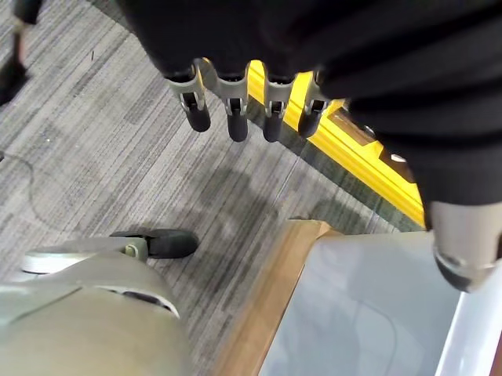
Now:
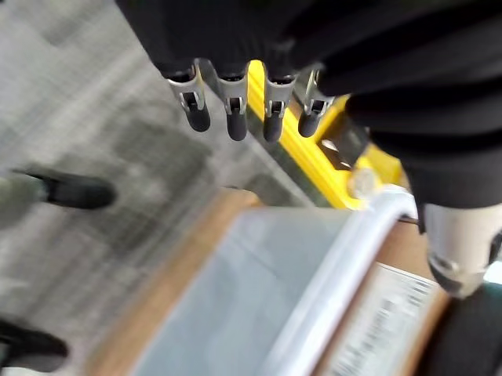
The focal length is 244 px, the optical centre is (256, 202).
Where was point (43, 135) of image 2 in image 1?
[135, 200]
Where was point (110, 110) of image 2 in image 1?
[183, 168]
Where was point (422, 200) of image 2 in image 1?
on the gripper
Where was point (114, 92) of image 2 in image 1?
[184, 152]
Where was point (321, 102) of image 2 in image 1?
on the gripper
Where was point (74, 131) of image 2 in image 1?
[157, 191]
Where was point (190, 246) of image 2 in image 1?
[266, 281]
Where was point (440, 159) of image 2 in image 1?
on the gripper
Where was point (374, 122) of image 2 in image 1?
on the gripper
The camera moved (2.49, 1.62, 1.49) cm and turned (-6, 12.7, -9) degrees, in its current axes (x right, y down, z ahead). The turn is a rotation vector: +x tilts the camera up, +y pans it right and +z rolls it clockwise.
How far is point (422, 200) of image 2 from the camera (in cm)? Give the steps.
Match in image 1: it moves with the camera, so can't triangulate
Depth ≈ 9.7 cm
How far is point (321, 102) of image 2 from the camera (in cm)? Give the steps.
Match in image 1: it moves with the camera, so can't triangulate
Depth ≈ 14.5 cm
